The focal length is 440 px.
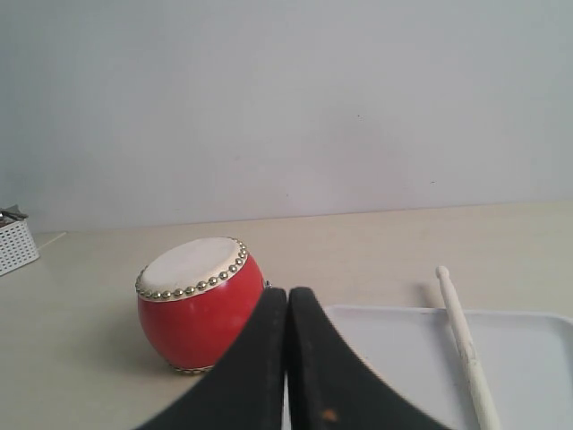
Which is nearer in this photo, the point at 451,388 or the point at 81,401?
the point at 451,388

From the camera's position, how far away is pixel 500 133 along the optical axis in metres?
0.60

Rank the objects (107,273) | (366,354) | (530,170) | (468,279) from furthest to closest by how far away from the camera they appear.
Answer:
(107,273) → (530,170) → (468,279) → (366,354)

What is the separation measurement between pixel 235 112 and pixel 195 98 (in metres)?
0.07

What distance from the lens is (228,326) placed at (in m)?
0.41

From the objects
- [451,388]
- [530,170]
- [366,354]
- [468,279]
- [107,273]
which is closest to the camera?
[451,388]

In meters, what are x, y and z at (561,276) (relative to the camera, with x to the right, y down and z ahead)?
(0.282, 0.083, 0.454)

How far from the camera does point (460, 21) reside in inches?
21.79

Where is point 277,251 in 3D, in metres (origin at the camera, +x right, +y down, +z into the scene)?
(-0.011, 0.085, 0.668)

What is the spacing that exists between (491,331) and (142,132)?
643mm

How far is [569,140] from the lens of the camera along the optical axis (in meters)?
0.57

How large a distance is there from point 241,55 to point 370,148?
9.48 inches

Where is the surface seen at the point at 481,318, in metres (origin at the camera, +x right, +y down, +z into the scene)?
(0.187, 0.117, 0.424)

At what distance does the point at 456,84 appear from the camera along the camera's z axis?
586 mm

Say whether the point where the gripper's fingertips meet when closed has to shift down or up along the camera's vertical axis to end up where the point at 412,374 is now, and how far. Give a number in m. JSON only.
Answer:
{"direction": "down", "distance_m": 0.122}

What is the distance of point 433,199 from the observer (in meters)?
0.67

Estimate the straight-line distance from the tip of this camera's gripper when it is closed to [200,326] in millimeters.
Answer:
299

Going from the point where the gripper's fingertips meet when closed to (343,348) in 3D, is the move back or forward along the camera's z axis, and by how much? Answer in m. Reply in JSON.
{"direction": "back", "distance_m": 0.035}

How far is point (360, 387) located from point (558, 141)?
2.021ft

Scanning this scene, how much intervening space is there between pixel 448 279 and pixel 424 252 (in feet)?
0.30

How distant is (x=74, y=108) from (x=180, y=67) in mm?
257

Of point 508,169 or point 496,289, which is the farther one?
point 508,169

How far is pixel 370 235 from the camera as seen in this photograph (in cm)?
64.1

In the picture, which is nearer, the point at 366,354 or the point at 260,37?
the point at 366,354

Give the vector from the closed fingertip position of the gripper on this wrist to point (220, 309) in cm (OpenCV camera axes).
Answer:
(-6.0, 7.0, 28.0)

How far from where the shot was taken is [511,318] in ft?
1.35

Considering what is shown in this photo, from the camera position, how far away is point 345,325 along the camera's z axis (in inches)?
18.41
